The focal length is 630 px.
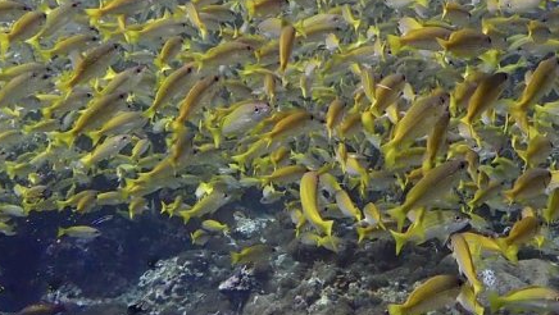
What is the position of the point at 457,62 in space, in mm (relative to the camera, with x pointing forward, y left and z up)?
(6174, -1779, 958)

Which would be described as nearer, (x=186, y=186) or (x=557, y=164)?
(x=557, y=164)

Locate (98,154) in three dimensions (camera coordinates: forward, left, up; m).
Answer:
(5.33, 1.48, 0.04)

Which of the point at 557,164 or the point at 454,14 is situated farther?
the point at 557,164

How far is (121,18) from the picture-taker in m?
5.72

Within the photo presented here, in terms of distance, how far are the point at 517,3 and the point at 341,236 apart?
3.05 meters

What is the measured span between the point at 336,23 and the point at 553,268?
3.00m

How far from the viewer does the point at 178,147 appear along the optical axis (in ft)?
16.1

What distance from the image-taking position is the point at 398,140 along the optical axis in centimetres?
390

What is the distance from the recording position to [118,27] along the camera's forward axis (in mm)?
5819

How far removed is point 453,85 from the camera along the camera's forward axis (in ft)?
19.2

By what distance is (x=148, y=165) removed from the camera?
7.04 meters

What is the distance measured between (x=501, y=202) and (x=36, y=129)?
4426 mm

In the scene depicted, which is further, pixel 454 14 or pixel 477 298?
pixel 454 14

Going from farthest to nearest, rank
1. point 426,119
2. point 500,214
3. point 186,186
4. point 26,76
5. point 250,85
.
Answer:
point 186,186, point 500,214, point 250,85, point 26,76, point 426,119

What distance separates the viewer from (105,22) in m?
5.92

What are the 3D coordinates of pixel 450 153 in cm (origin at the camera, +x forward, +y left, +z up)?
(517, -141, 4)

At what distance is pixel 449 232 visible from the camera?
4773mm

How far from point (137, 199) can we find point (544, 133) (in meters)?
3.81

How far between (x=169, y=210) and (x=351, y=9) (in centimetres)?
290

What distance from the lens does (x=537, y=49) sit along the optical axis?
18.2ft

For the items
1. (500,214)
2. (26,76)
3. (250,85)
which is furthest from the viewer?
(500,214)

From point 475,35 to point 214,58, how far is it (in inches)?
79.3
